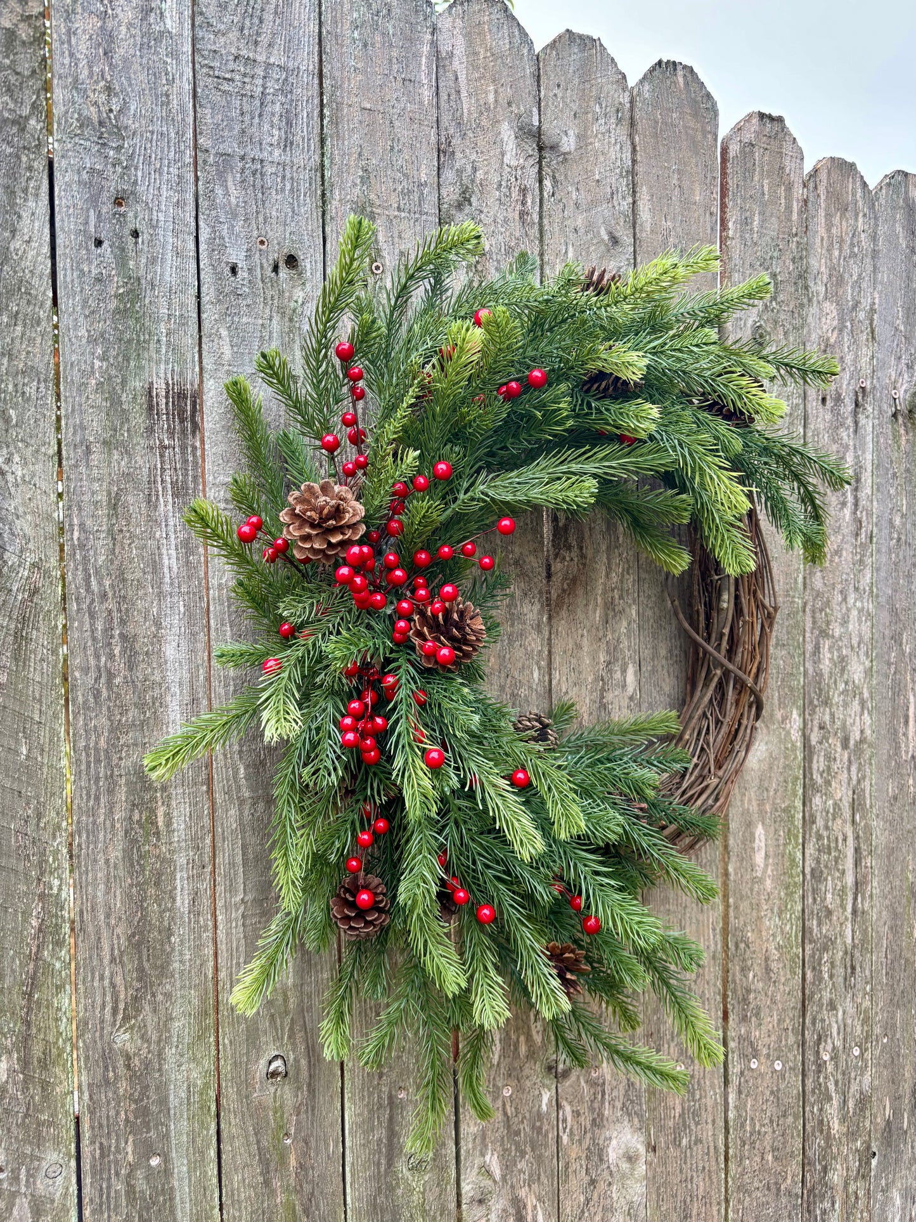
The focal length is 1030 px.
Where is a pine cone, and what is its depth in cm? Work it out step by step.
Pixel: (322, 520)
Endpoints: (293, 553), (350, 490)
Apparent span = sqrt((350 - 293)^2 + (553 - 490)^2) = 85 px
Physical span ≈ 6.5 cm
Depth = focal length * physical span / apparent span = 1030 * 6.5 / 85 = 78.8 cm
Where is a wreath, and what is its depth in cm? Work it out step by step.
Pixel: (409, 636)
Endpoints: (424, 1149), (534, 262)
Apparent span = sqrt((534 - 424)^2 + (1149 - 262)^2) = 894 px
Physical span ≈ 73.5 cm
Depth = focal length * physical span / apparent span = 1030 * 73.5 / 894 = 84.7 cm
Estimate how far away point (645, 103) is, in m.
1.043
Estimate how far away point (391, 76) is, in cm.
94.7
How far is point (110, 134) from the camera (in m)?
0.861
